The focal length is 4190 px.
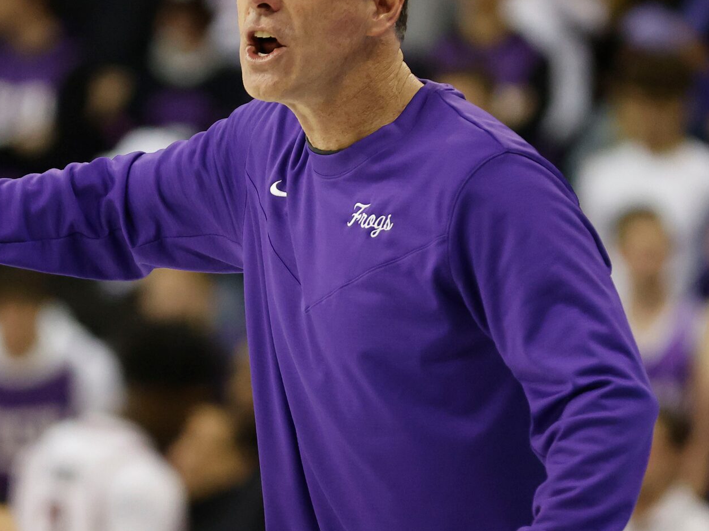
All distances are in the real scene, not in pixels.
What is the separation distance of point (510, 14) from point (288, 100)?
15120 mm

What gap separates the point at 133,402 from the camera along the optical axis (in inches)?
596

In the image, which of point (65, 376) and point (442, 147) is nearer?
point (442, 147)

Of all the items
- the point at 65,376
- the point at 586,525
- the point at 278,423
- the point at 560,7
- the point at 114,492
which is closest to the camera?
the point at 586,525

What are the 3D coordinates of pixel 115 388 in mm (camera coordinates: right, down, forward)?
(-1077, 553, 18864)

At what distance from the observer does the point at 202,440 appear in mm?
15133

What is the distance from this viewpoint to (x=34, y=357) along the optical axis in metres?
18.8

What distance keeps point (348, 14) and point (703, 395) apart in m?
10.7

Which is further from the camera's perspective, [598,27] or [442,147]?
[598,27]

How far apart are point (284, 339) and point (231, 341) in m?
13.5

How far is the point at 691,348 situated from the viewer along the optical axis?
684 inches

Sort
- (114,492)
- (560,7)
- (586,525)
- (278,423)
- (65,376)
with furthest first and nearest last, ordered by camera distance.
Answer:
(560,7)
(65,376)
(114,492)
(278,423)
(586,525)

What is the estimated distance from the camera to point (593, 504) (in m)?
5.71

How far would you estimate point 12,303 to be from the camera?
18701 mm

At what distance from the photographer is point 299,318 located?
6605 mm

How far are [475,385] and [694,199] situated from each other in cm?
1284

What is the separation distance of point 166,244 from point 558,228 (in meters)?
1.49

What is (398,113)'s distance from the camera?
6.66 meters

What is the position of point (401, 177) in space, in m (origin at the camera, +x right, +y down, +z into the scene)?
(0.07, -0.13, 6.39)

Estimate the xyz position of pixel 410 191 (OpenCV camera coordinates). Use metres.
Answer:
(0.08, -0.11, 6.33)

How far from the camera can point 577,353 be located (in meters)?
5.87

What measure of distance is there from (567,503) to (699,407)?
37.9 feet
